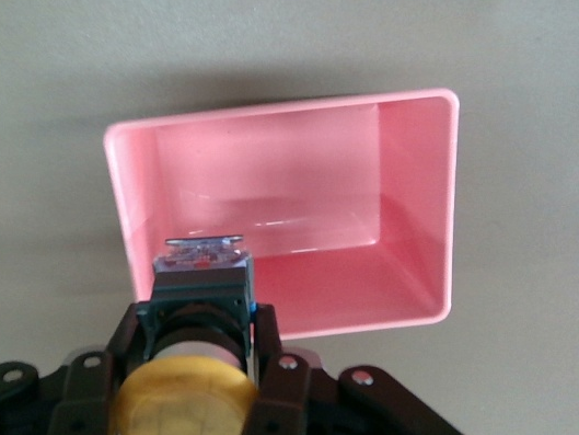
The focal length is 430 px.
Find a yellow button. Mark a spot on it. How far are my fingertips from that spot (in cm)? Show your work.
Where the fingertips would meet: at (203, 330), depth ~ 16.4 cm
Yellow button: at (187, 385), depth ~ 9.8 cm
Ahead = object depth - fingertip depth = 9.8 - 16.4 = -6.6 cm
Right of the fingertips ~ 0.1 cm
Down from the fingertips ~ -1.1 cm
Total distance = sqrt(ahead**2 + right**2 + down**2) = sqrt((-6.6)**2 + 0.1**2 + (-1.1)**2) = 6.7 cm
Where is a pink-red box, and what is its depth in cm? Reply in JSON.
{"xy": [415, 207], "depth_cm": 22.0}
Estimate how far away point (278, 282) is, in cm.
24.3
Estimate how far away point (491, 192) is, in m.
0.257
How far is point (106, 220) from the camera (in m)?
0.254
